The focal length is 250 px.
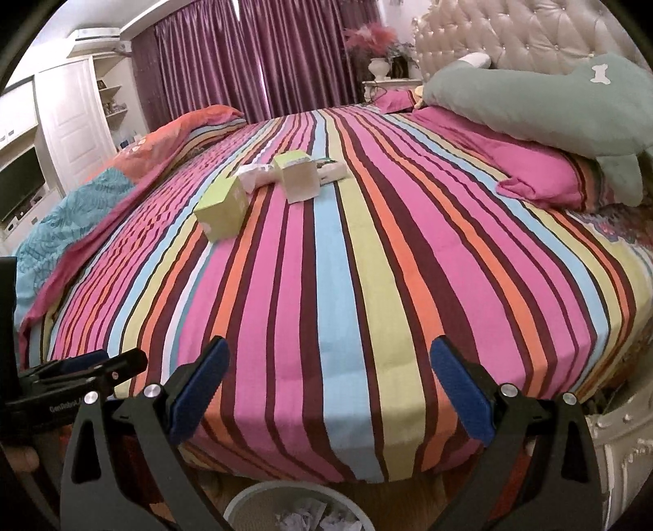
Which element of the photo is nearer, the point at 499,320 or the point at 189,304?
the point at 499,320

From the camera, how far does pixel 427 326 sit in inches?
6.86

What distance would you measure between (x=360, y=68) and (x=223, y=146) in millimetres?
2076

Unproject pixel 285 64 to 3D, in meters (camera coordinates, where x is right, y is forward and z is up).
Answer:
(-0.498, 2.011, 2.186)

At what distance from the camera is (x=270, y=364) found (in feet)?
0.577

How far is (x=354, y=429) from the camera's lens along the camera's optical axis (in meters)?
0.144

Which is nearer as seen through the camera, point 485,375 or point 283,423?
point 485,375

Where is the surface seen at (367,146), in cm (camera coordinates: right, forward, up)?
(8.3, 52.3, 27.7)

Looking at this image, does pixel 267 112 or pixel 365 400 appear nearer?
pixel 365 400

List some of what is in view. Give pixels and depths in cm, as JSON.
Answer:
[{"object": "flat green-and-white packet", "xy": [331, 172], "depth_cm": 37.3}, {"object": "crumpled white wrapper", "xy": [255, 177], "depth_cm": 38.7}]

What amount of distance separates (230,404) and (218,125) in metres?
1.356

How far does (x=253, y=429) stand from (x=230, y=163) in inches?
25.70

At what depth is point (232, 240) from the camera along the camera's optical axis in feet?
1.014

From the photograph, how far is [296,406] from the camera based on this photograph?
6.06 inches

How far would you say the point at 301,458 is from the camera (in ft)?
0.530

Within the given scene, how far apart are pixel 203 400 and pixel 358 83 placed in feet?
9.821

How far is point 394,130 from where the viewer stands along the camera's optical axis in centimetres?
61.5

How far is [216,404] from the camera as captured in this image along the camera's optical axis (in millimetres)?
158
